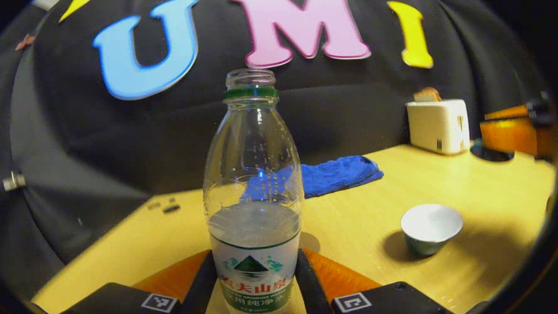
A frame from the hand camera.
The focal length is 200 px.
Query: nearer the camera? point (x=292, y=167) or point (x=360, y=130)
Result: It looks like point (x=292, y=167) is nearer.
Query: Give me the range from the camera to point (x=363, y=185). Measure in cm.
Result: Close to 40 centimeters.
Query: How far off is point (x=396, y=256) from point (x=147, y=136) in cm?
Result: I get 63 centimeters.
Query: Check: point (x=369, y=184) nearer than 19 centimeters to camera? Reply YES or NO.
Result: NO
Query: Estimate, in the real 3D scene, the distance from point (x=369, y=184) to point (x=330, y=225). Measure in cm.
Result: They're about 18 centimeters apart.
